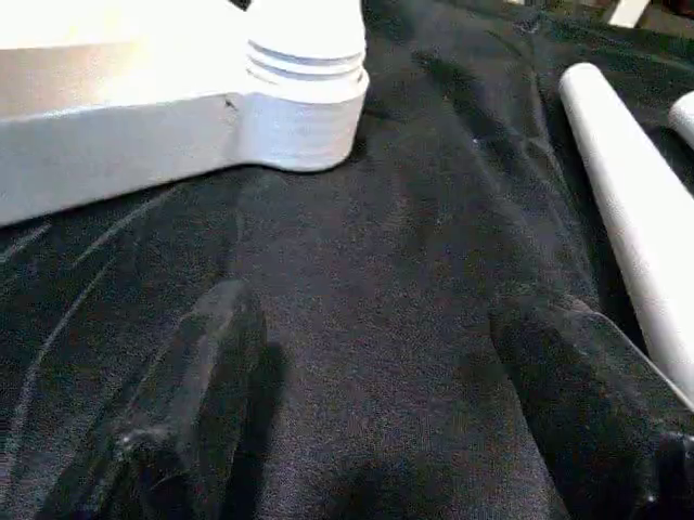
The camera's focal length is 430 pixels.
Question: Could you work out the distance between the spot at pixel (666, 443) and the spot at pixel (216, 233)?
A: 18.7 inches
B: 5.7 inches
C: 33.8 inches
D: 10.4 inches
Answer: B: 5.7 inches

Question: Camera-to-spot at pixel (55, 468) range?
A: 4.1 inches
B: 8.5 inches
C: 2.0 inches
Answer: A: 4.1 inches

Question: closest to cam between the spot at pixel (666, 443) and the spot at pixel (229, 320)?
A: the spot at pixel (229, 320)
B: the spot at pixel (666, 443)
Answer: B: the spot at pixel (666, 443)

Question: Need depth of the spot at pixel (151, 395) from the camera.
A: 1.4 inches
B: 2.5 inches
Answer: B: 2.5 inches

